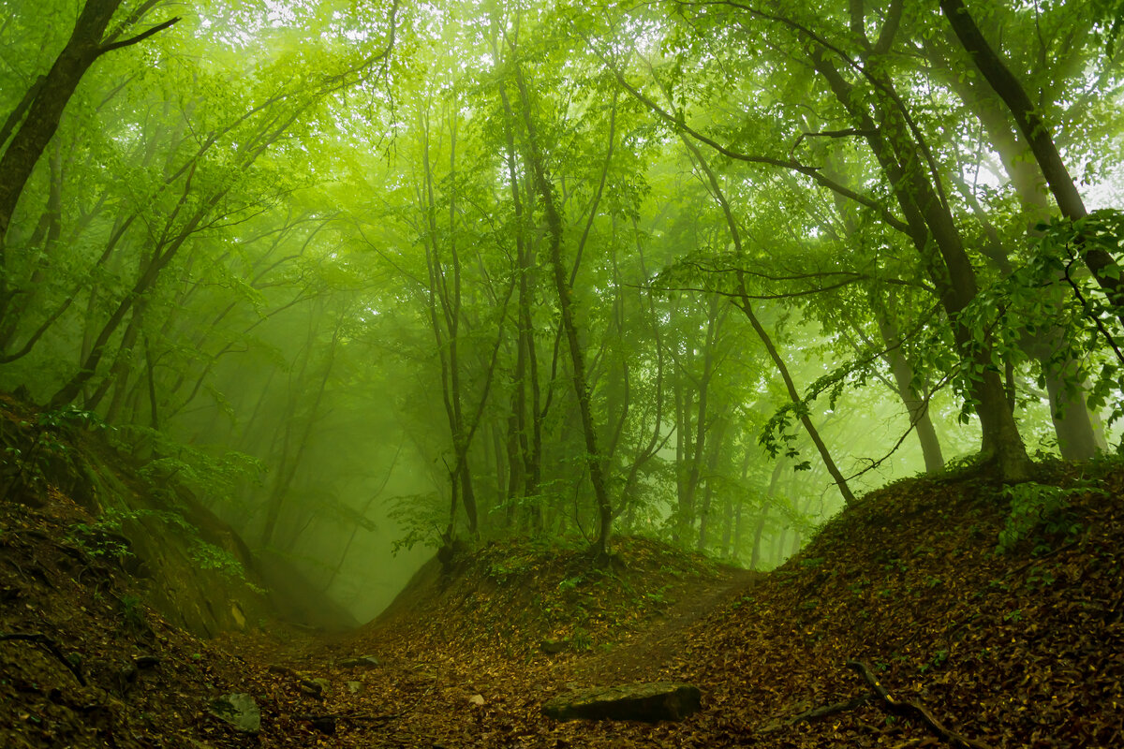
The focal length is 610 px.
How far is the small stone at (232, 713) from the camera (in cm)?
432.8
